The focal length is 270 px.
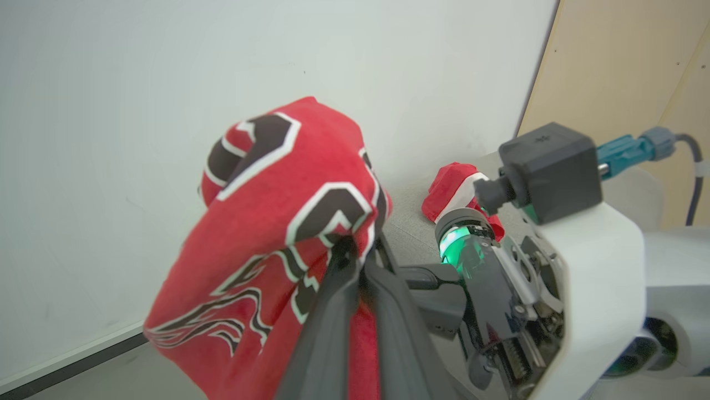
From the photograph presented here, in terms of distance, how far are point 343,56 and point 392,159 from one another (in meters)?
0.405

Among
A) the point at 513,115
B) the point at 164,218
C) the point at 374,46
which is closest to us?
the point at 164,218

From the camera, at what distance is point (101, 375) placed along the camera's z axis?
586mm

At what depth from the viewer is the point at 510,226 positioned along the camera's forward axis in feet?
1.696

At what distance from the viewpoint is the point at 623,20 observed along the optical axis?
102.4 centimetres

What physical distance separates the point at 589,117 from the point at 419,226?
4.096ft

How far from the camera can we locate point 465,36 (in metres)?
0.967

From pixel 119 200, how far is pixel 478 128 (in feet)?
4.551

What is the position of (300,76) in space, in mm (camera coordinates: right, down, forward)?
(-133, -327, 647)

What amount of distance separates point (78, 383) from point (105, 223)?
395 mm

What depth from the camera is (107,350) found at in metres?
0.596

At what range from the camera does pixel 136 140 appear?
19.28 inches

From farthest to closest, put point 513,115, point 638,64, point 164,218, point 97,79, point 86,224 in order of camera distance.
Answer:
point 513,115 > point 638,64 > point 164,218 > point 86,224 > point 97,79

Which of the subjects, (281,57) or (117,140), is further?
(281,57)

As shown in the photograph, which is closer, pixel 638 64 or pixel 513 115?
pixel 638 64

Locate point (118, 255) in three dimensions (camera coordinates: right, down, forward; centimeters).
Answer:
(-49.6, 9.0, 54.5)

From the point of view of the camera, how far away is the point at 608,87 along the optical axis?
113.9 cm

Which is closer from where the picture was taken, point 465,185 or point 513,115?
point 465,185

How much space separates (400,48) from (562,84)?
0.969 m

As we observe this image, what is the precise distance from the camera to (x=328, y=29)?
64.1cm

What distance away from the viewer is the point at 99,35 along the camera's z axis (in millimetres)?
400

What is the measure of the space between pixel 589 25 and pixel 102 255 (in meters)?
1.862

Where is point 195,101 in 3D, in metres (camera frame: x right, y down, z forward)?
(-0.319, -0.220, 0.528)
